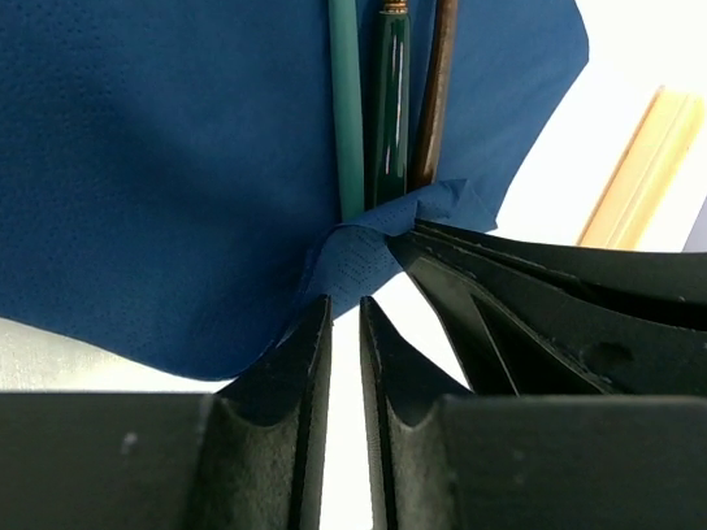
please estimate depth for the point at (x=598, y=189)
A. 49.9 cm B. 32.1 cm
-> B
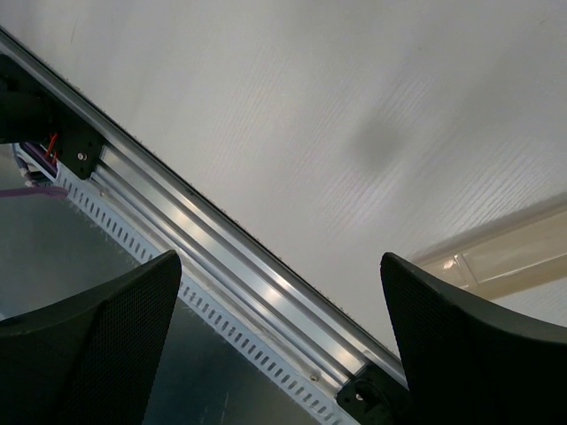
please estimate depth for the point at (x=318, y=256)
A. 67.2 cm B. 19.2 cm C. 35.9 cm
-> C
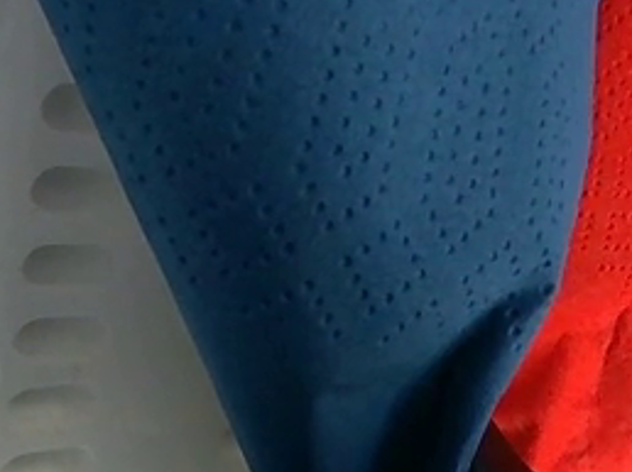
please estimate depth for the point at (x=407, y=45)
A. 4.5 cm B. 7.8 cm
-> B
